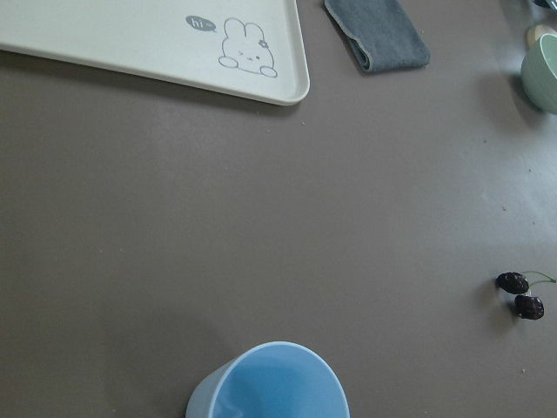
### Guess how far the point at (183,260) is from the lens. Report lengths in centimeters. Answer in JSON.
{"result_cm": 30.9}

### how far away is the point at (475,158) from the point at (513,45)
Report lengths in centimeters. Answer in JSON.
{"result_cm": 30.5}

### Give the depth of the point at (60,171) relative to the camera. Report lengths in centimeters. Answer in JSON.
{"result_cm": 29.1}

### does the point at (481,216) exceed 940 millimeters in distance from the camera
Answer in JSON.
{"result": false}

